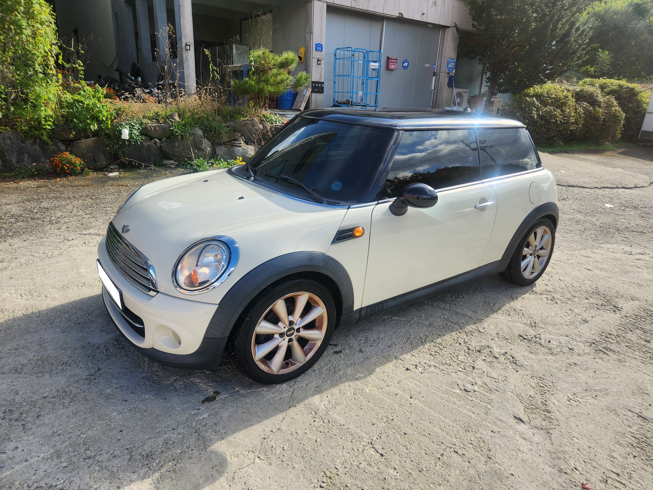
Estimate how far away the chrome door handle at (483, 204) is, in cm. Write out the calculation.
Edges: (474, 207), (494, 202)
Real size ≈ 14.7 cm
Apparent size = √((494 − 474)² + (207 − 202)²) = 21 px
Focal length ≈ 430 px
Distance from the camera = focal length × real size / apparent size = 430 × 14.7 / 21 = 301.0 cm
